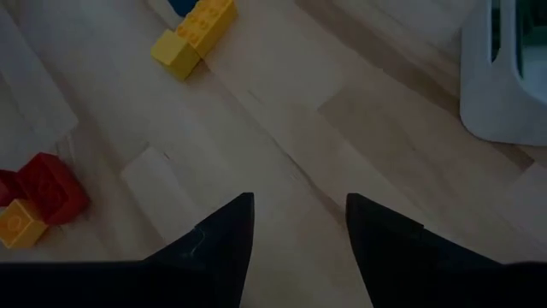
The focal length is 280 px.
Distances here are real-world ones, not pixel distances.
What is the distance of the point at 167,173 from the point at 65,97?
0.158 m

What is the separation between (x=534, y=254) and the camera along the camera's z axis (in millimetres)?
199

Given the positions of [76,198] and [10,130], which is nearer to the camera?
[76,198]

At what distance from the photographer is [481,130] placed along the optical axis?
0.699 feet

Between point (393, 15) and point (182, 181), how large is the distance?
25.4cm

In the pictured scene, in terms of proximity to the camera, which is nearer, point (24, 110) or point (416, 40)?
point (416, 40)

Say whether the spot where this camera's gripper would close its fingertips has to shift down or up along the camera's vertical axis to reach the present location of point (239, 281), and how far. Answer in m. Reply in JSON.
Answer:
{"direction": "down", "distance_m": 0.019}

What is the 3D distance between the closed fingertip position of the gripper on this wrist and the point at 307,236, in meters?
0.128

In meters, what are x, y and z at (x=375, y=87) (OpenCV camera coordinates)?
(0.090, -0.061, 0.248)

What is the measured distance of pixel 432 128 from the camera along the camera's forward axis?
23.2 cm

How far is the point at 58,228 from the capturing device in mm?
264

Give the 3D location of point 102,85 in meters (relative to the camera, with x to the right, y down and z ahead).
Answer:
(-0.187, -0.076, 0.297)

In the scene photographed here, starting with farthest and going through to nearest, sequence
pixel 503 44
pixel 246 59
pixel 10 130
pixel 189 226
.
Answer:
pixel 10 130 > pixel 246 59 > pixel 189 226 > pixel 503 44

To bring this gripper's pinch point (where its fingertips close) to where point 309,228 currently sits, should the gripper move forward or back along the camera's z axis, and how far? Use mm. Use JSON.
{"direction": "forward", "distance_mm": 119}

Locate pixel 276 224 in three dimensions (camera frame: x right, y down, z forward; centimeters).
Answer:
(0.1, 5.8, 23.3)

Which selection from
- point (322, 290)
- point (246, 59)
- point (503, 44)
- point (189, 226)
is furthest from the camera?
point (246, 59)

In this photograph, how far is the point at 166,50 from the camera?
258 mm

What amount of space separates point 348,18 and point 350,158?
0.462ft

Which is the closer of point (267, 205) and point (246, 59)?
point (267, 205)

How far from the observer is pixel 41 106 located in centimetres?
30.3

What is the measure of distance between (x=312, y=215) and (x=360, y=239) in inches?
5.51

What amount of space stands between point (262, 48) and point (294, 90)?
0.058 meters

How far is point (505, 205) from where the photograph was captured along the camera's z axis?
0.209 metres

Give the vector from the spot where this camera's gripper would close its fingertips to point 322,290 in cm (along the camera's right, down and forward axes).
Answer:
(2.6, 8.6, 10.6)

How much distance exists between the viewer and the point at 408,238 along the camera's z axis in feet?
0.222

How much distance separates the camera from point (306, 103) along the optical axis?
25.5 centimetres

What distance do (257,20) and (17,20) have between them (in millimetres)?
308
